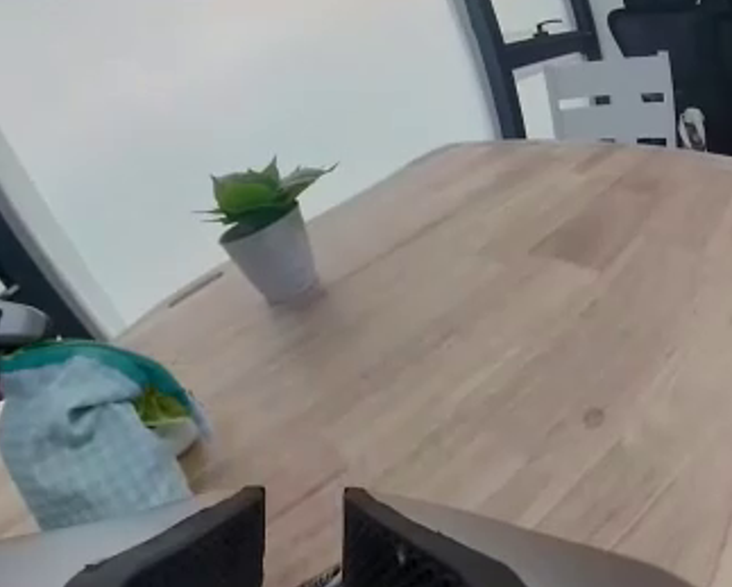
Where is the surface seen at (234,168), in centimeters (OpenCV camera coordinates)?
(-35.8, -35.9, 89.4)

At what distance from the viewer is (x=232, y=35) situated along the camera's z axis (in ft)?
2.56

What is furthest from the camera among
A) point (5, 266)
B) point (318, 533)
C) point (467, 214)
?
point (5, 266)

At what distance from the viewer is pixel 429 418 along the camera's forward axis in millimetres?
214

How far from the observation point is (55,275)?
0.65m

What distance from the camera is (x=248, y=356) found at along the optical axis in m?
0.34

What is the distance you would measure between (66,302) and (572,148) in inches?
44.88

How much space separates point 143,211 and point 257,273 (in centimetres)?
64.7

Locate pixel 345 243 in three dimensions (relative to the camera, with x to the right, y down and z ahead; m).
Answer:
(-0.029, -0.074, 0.506)

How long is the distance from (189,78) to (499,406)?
100.6 cm

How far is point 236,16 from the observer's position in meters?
0.77

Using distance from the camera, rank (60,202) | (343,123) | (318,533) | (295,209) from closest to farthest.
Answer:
(318,533)
(295,209)
(60,202)
(343,123)

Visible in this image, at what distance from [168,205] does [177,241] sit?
10.5 centimetres

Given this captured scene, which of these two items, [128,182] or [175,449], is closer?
[175,449]

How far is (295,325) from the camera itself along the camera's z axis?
36.2cm

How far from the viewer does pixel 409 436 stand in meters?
0.21

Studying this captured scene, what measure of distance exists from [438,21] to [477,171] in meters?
0.92

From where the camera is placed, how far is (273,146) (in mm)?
934

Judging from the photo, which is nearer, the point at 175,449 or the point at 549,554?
the point at 549,554

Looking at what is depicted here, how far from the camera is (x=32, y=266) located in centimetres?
58.8

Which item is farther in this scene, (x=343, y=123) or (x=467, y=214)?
(x=343, y=123)

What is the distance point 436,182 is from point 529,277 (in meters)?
0.36

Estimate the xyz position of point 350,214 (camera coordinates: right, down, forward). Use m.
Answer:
(-0.027, -0.145, 0.624)
